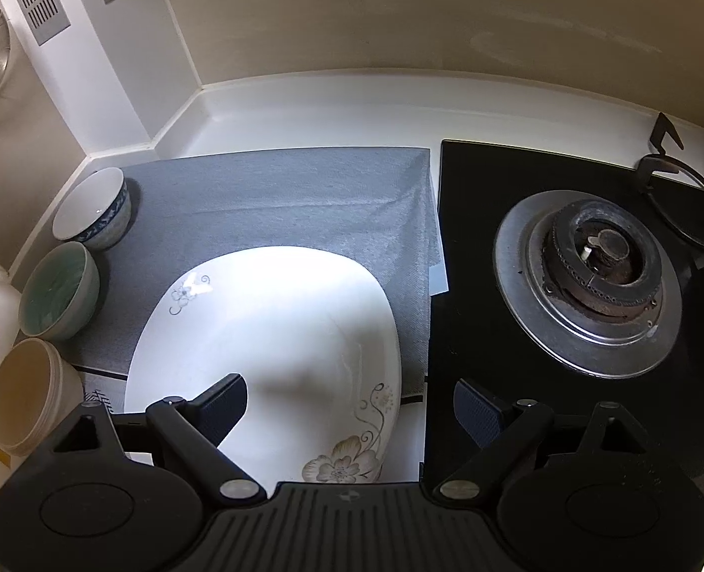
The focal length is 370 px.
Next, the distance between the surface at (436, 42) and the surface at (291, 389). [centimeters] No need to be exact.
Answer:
Around 43 centimeters
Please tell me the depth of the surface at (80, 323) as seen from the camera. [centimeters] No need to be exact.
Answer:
Around 31 centimeters
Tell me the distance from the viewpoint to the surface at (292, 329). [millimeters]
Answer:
Around 269 millimeters
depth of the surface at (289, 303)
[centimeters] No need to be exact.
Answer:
Around 28 centimeters
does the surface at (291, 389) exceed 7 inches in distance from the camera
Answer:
Yes
